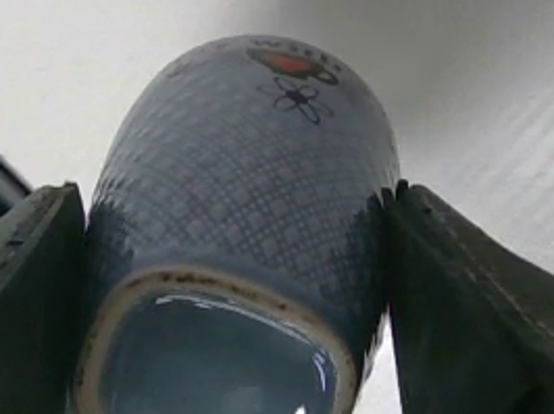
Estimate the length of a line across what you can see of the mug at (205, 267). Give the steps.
Real size ≈ 4.7 cm
Edge pixels: (86, 256), (383, 284)
Size in the image = √((383 − 86)² + (284 − 256)²) = 298 px
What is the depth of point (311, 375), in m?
0.115
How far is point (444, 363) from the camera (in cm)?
10.3
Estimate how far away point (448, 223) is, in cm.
11.8
